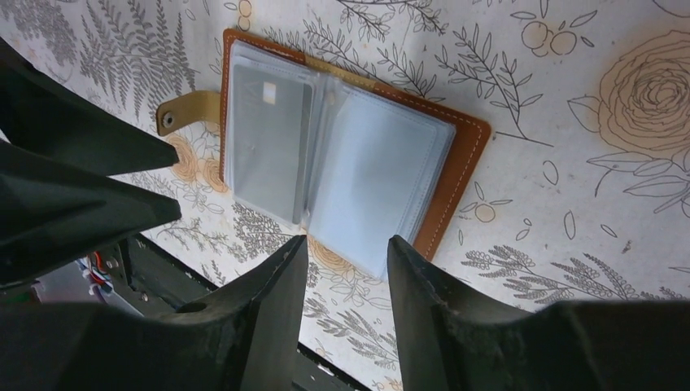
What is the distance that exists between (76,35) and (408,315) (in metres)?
0.357

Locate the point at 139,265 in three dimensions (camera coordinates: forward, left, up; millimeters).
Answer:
(389, 233, -74)

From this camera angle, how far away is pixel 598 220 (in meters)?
0.142

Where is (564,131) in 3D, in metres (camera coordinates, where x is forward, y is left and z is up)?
(0.137, -0.085, 0.027)

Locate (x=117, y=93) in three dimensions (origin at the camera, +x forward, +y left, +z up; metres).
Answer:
(0.292, 0.194, 0.089)

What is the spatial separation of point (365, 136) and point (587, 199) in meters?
0.098

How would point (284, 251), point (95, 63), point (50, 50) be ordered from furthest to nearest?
point (50, 50) > point (95, 63) > point (284, 251)

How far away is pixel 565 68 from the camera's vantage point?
13.0 centimetres

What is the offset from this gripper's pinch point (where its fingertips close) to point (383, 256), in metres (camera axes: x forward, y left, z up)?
(0.041, -0.020, -0.012)

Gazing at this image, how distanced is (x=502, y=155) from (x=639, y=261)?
0.068 m

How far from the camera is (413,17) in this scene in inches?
5.96

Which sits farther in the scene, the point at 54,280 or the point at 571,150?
the point at 54,280

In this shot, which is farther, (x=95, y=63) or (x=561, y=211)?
(x=95, y=63)

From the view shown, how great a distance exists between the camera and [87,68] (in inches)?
11.97

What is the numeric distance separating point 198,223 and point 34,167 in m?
0.161

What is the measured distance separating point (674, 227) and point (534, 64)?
0.080 m

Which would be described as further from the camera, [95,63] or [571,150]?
[95,63]

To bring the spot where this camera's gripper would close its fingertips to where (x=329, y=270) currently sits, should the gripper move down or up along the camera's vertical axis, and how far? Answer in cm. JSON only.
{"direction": "down", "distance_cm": 2.9}

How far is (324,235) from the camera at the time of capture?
0.210 metres

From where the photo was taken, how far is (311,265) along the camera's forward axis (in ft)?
0.797

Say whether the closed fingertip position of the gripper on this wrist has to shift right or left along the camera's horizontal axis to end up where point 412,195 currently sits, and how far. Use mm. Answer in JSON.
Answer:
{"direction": "right", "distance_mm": 32}

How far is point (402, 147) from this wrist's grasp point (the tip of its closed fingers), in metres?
0.052

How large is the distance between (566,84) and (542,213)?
2.13 inches

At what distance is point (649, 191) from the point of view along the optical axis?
13.0 centimetres

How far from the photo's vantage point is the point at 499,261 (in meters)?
0.171

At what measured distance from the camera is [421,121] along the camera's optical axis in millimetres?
156

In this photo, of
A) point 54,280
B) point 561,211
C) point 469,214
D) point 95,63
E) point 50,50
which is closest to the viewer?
point 561,211
